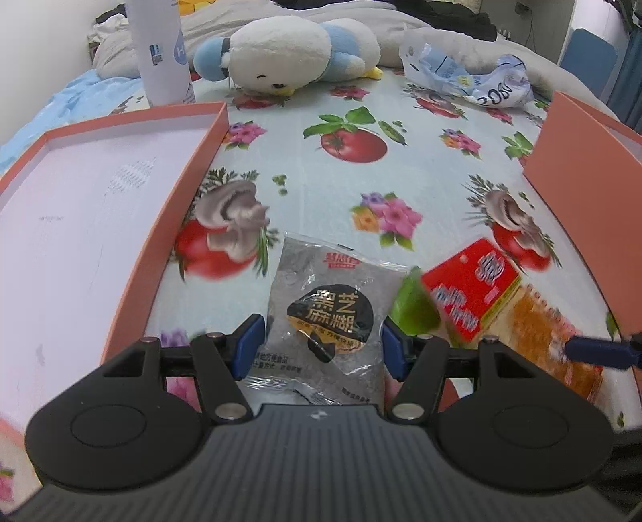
<question>What's the depth of the white bottle at pixel column 161, row 48 in this frame? In inches, please. No need to be exact. Spell it out.</question>
<answer>Nine inches.</answer>
<question>What's the camera's distance to the plush penguin at pixel column 289, row 52? In inches, please. No need to be exact. Spell it out.</question>
<answer>Twelve inches.</answer>
<question>Judging from the image, how far is the crumpled plastic bag at pixel column 470, row 76 from the white bottle at pixel column 161, row 48? In inches, please. No need to be exact. Spell it out.</question>
<answer>Nineteen inches.</answer>
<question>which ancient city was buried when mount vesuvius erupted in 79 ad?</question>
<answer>pompeii was buried by the eruption.</answer>
<question>Depth difference? the crumpled plastic bag at pixel column 470, row 76 vs. the grey sesame-paste packet at pixel column 325, row 317. In inches, please. No need to be exact. Spell it out.</question>
<answer>Eleven inches.</answer>
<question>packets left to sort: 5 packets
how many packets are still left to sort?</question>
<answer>5 packets</answer>
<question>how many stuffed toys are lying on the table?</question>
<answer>there is one stuffed toy.</answer>
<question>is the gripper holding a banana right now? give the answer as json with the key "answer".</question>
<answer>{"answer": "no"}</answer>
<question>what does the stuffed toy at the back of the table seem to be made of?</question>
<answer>it seems to be made of soft, fuzzy plush fabric.</answer>
